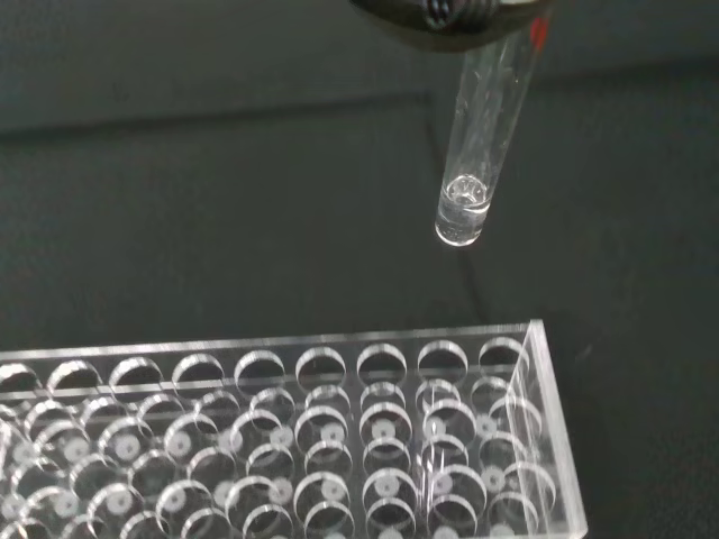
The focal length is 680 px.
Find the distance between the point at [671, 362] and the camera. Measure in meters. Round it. 0.34
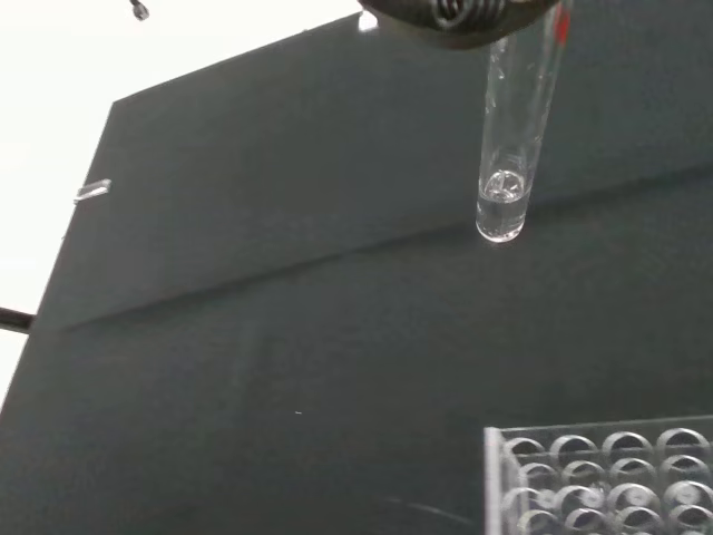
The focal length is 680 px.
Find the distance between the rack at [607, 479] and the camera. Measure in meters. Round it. 0.37
